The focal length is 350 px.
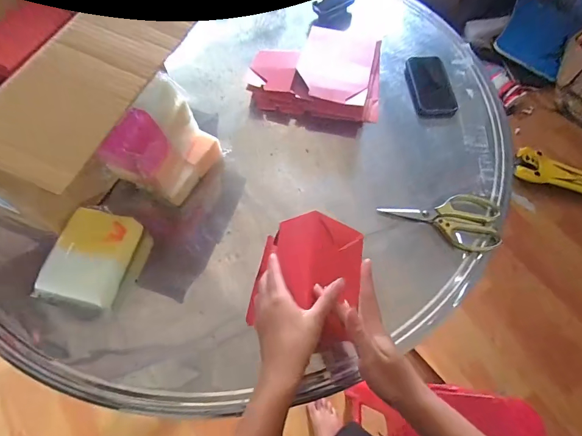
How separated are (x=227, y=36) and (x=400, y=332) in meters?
0.75

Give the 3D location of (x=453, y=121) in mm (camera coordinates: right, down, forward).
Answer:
(332, -197, 712)

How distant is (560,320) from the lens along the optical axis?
4.449 feet

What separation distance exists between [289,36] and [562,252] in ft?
4.83

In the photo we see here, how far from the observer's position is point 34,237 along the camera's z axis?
1.931 ft

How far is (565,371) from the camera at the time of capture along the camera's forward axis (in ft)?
4.57

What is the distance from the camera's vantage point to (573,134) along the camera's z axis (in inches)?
61.71

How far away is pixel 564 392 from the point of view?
1.17 meters

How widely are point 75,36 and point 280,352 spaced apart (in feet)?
1.52

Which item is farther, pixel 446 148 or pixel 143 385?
pixel 446 148

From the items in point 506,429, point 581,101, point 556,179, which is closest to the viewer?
point 506,429

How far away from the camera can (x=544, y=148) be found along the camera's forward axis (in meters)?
1.73

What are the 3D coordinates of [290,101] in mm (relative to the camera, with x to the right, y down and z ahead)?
(-1, -237, 711)

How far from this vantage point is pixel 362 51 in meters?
0.77

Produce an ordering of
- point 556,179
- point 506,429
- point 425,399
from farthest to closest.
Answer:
point 556,179 > point 506,429 > point 425,399

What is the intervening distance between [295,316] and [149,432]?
1.10 meters

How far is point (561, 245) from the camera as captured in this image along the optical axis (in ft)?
4.89

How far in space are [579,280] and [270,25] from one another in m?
1.59

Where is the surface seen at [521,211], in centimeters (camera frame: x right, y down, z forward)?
(103.2, -2.8, 155.3)

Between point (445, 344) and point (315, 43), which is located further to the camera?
point (445, 344)

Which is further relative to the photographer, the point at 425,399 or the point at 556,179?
the point at 556,179

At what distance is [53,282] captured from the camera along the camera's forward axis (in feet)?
1.70

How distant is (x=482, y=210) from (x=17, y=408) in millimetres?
1529
